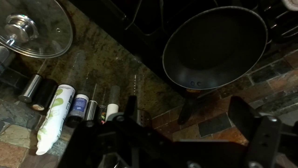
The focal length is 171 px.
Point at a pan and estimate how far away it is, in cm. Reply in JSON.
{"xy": [215, 46], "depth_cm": 37.6}
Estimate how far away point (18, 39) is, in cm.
36.9
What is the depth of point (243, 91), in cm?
50.9
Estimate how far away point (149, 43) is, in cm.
39.9
